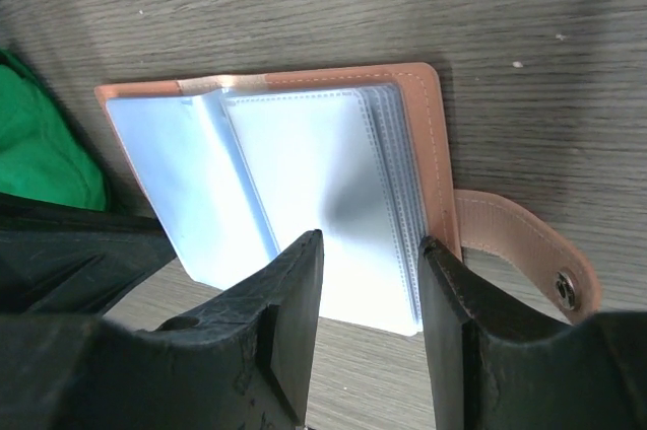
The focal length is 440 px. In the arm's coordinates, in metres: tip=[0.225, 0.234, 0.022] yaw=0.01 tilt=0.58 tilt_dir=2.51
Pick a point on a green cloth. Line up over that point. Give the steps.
Green cloth: pixel (19, 156)
Spot straight below the gripper: (368, 245)
Gap right in the picture ~ -0.214 m
Gap up in the picture ~ -0.013 m, ignoring height (the point only appears above the landing spot because of the viewpoint)
Picture right, in the arm's axes = (cos(yaw), sin(yaw)) = (cos(0.01), sin(0.01)) = (1.000, 0.010)
Picture up, in the arm's axes = (-sin(yaw), cos(yaw)) = (-0.010, 1.000)
Move = gap right * picture right + gap up * picture up = -0.214 * (1.000, 0.010) + (-0.013) * (-0.010, 1.000) = (-0.214, -0.015) m
Target = tip + move = (0.225, 0.234) + (-0.214, -0.015) = (0.011, 0.219) m
Length of the move = sqrt((-0.214)**2 + (-0.015)**2) = 0.215 m
Already lined up (within 0.02 m)? 0.215 >= 0.02, so no
